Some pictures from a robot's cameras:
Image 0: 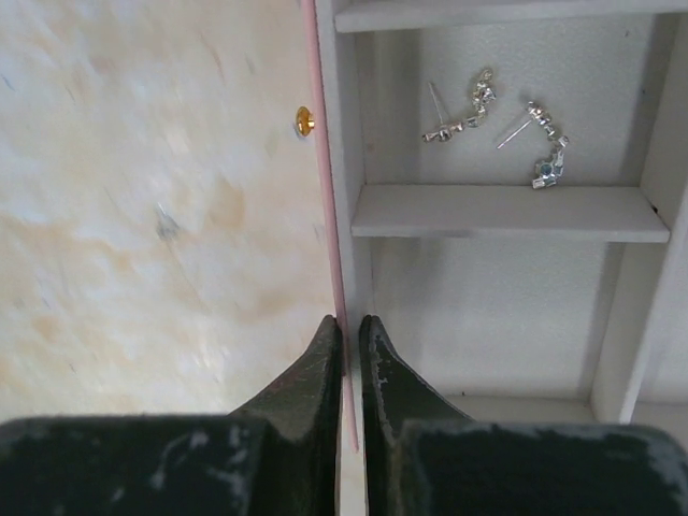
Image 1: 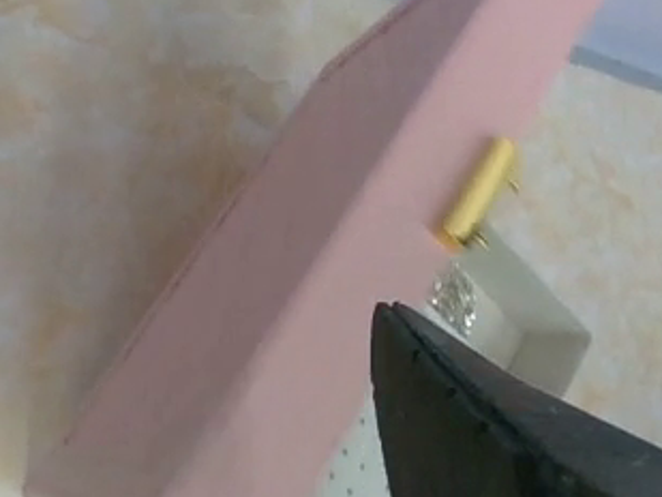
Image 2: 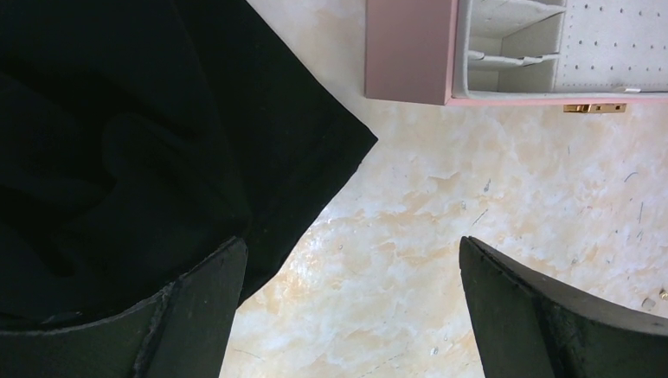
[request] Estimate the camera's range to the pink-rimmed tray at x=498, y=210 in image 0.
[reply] roughly 12.6 cm
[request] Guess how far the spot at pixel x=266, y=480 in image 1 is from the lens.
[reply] roughly 19.8 cm
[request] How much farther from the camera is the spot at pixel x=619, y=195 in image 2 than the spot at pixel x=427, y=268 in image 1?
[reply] 13.0 cm
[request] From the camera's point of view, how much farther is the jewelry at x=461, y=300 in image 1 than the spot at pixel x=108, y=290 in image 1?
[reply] roughly 9.7 cm
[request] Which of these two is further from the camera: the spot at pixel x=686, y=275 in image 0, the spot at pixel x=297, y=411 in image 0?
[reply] the spot at pixel x=686, y=275 in image 0
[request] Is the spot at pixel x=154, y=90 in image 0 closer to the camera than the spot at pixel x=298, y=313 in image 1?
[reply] yes
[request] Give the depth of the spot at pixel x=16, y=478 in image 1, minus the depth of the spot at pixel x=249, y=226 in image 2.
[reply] 21.1 cm
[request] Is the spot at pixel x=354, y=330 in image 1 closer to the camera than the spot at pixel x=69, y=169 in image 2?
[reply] no
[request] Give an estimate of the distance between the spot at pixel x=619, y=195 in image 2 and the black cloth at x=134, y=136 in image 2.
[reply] roughly 41.4 cm
